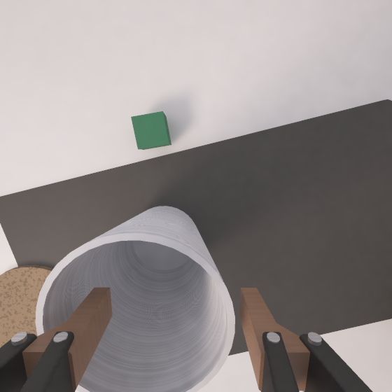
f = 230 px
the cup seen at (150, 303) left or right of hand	left
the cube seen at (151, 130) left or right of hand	left
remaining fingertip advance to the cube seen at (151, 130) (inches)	2.6
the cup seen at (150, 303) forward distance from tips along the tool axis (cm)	4.0
